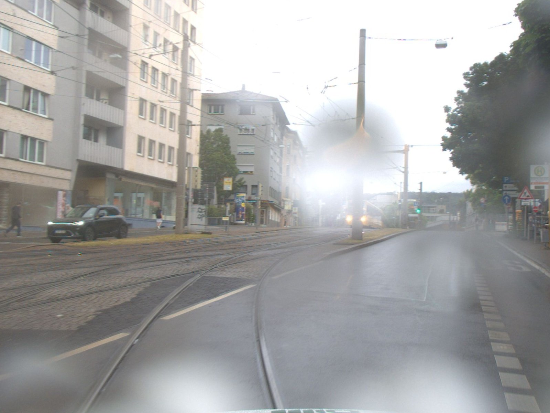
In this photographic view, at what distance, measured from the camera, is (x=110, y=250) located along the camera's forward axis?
62.8 ft

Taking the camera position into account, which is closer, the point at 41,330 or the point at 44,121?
the point at 41,330

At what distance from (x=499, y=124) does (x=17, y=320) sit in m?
34.6

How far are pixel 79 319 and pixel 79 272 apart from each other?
203 inches

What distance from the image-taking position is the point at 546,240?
23.2 meters

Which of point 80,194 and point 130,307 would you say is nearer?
point 130,307

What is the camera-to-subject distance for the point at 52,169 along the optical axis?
3423cm

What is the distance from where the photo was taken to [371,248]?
22457 millimetres

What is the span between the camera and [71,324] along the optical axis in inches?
277

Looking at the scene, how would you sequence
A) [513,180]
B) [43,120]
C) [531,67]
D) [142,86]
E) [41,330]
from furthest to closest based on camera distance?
[142,86] → [513,180] → [43,120] → [531,67] → [41,330]

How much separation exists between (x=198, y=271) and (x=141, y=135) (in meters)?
31.2

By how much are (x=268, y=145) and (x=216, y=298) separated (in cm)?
6988

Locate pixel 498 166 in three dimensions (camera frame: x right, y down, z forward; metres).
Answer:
(14.76, -2.50, 36.30)

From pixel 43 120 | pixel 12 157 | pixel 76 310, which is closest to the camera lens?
pixel 76 310

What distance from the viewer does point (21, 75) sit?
104 ft

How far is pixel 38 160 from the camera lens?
3341cm

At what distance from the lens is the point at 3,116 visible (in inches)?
1208

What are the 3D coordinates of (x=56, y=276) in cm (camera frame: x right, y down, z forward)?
(-451, 138, 1158)

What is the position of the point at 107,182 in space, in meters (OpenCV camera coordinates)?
(-12.12, -1.65, 40.50)

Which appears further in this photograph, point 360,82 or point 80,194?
point 80,194

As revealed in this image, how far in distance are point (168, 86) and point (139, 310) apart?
133 ft

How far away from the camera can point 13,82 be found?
31.3 m

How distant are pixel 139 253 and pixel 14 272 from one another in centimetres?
556
